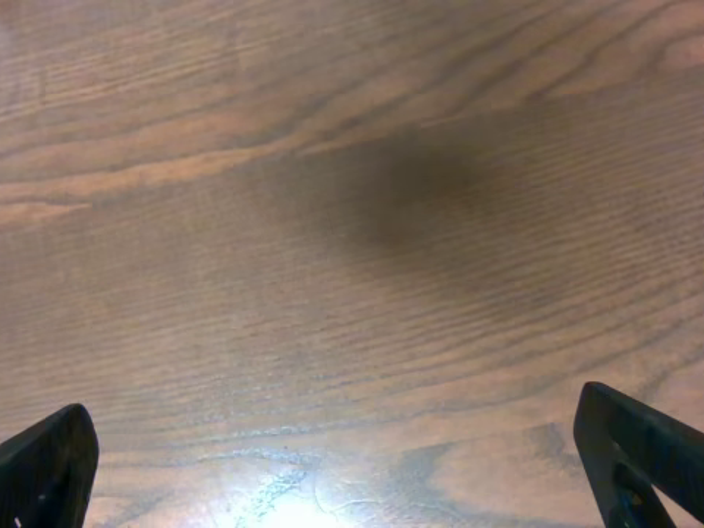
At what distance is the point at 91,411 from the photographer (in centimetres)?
27.1

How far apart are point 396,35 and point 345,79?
0.045 m

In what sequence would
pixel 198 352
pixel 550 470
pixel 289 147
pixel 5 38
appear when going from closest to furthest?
pixel 550 470
pixel 198 352
pixel 289 147
pixel 5 38

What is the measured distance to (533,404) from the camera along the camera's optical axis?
0.850 ft

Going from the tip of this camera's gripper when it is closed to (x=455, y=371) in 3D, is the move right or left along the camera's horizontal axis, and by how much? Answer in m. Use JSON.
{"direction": "right", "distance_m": 0.062}

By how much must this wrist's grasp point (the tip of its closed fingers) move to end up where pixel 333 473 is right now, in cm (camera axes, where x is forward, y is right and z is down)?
(16.2, -0.4, 7.9)

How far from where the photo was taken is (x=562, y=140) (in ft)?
0.944

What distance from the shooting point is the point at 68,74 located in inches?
12.57

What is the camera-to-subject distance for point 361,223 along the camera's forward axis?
11.21 inches

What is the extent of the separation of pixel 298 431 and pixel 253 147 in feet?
0.572

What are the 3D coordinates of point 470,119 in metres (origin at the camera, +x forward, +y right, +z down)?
(0.294, 0.071, -0.088)

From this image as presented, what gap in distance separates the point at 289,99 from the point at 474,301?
17.1 cm

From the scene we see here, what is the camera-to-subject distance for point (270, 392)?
26.8cm

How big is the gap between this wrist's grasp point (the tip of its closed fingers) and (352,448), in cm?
17.7

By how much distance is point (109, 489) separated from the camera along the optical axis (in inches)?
10.31

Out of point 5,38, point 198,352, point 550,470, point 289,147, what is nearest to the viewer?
point 550,470

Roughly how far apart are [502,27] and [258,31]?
0.158 m

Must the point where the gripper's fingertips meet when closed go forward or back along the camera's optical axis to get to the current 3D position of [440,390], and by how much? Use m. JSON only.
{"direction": "forward", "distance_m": 0.168}

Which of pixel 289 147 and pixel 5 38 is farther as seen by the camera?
pixel 5 38

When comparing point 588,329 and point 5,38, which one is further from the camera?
point 5,38

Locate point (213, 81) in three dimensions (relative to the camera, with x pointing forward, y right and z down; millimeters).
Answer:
(311, -93, -122)

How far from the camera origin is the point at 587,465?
0.315 feet

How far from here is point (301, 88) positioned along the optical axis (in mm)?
305

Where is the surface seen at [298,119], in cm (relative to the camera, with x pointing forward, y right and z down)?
(30.1, -3.4, -9.2)

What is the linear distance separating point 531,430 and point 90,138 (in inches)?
12.79

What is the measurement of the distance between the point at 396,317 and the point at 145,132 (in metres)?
0.203

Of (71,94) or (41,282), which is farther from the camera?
(71,94)
